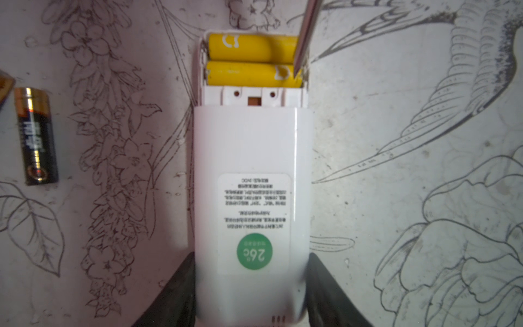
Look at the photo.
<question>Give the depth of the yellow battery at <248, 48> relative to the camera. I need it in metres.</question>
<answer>0.080 m</answer>
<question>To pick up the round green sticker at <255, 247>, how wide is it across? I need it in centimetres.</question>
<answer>1.5 cm</answer>
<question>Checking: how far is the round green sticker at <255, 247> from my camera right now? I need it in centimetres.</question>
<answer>7.9 cm</answer>
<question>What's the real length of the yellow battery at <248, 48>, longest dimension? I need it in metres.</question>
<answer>0.038 m</answer>
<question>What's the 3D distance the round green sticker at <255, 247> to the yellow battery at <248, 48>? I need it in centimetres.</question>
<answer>8.0 cm</answer>
